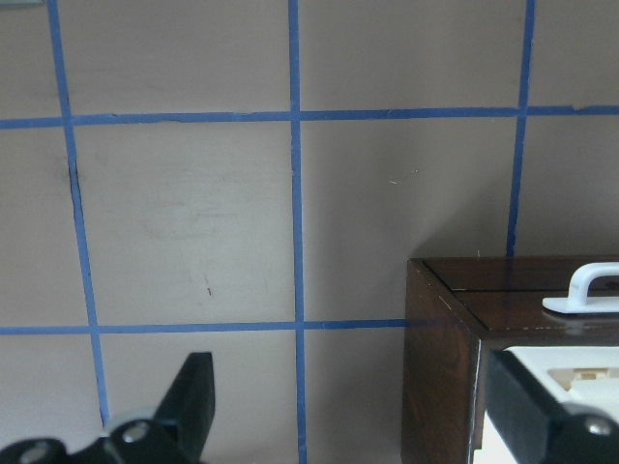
What's the fingertip-to-target distance if the target is the handle?

29.1 cm away.

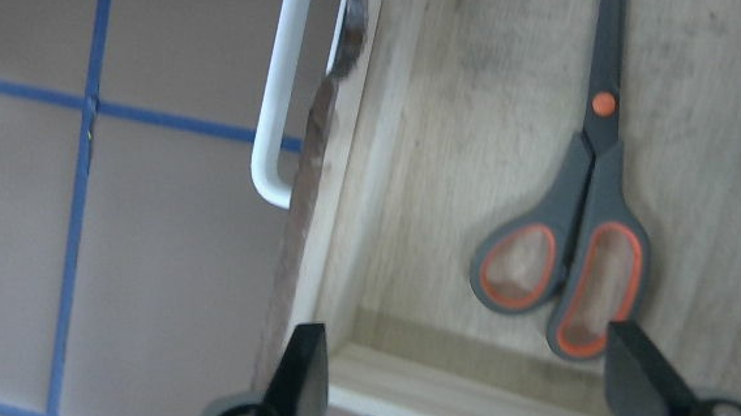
What's the fingertip-to-target distance if the target is the drawer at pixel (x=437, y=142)?

15.1 cm away.

